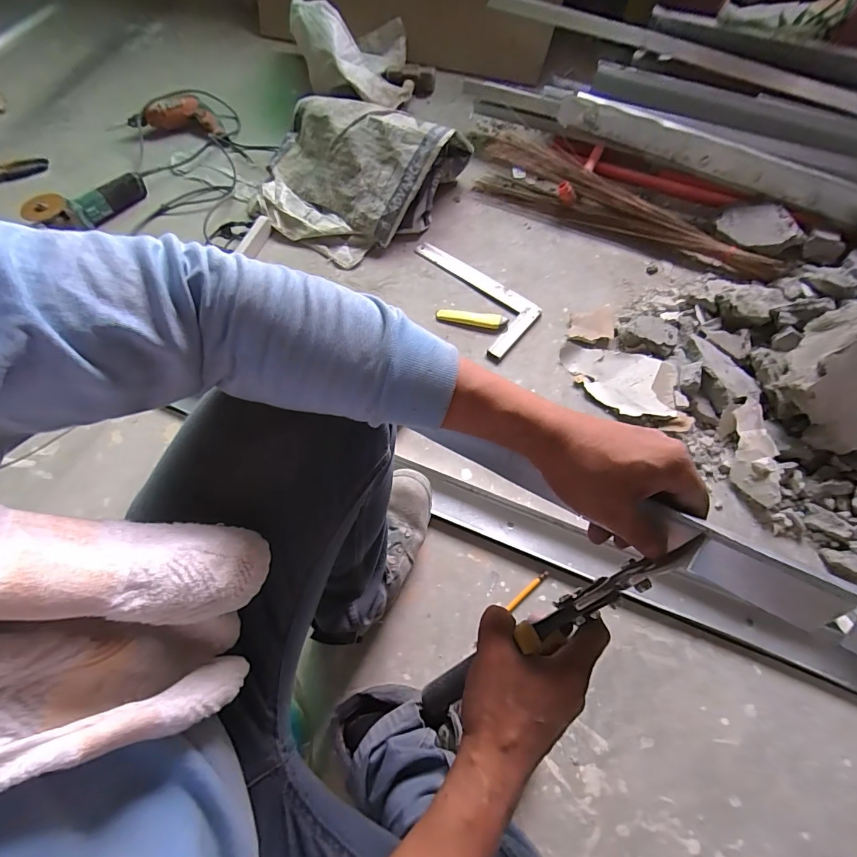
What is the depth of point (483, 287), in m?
0.94
